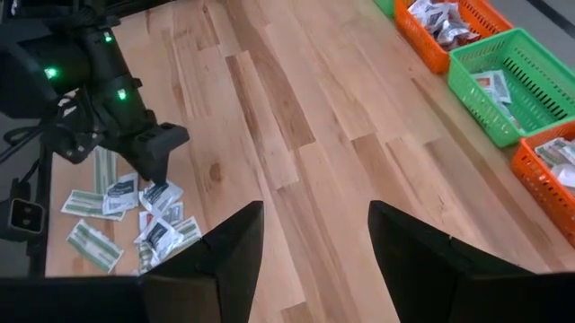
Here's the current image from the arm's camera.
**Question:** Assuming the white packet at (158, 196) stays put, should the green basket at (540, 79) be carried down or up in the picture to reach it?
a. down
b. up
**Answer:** a

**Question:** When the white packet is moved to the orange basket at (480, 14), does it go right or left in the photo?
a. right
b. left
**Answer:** a

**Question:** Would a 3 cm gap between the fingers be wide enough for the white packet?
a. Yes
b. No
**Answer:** b

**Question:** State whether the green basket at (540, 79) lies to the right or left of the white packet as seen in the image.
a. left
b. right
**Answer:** b

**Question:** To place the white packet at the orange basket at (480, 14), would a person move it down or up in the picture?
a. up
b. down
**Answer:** a

